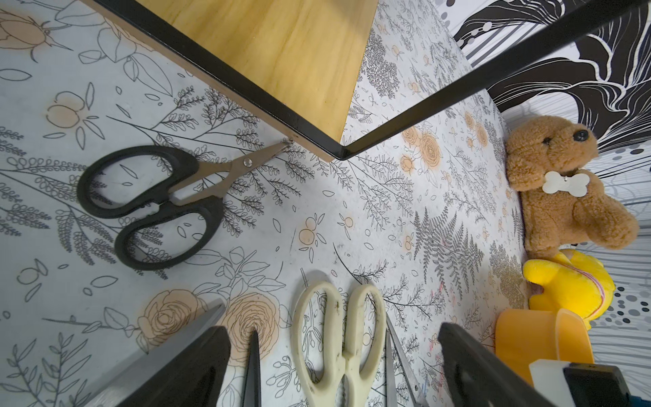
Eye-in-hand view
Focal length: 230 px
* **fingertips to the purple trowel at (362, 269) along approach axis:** Purple trowel not found
* **remaining stroke from the jaw tips to the cream shears at (336, 340):** 0.040 metres
